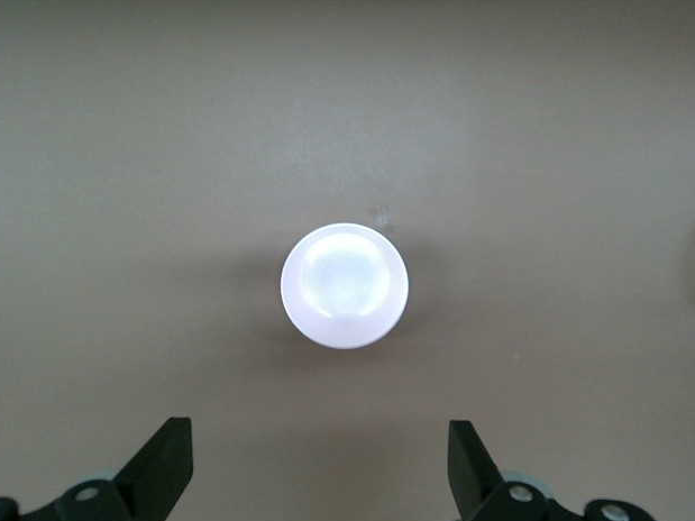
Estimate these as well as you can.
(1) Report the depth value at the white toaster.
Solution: There isn't a white toaster in this view.
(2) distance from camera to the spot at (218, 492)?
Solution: 49.3 cm
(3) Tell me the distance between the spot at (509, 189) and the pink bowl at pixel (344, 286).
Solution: 19.8 cm
